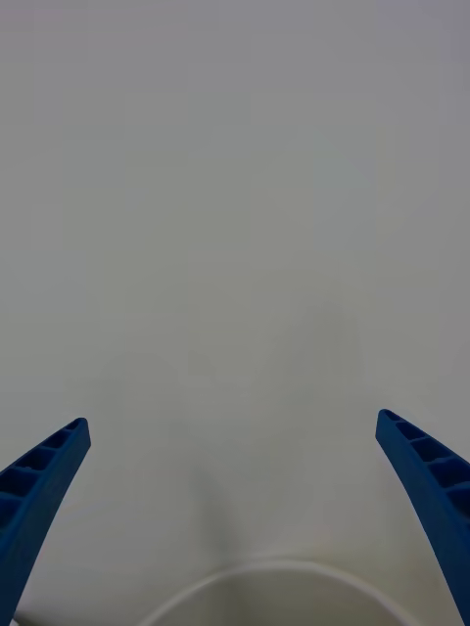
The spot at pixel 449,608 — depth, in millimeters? I'd say 245 mm.
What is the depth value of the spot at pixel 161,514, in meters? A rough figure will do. Looks like 0.24 m.
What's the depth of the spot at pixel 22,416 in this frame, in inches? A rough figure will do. The spot at pixel 22,416 sits about 10 in away.
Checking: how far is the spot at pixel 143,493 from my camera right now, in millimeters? I'd estimate 242 mm.
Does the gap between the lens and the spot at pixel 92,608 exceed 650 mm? No.
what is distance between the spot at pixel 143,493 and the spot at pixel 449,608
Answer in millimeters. approx 210 mm
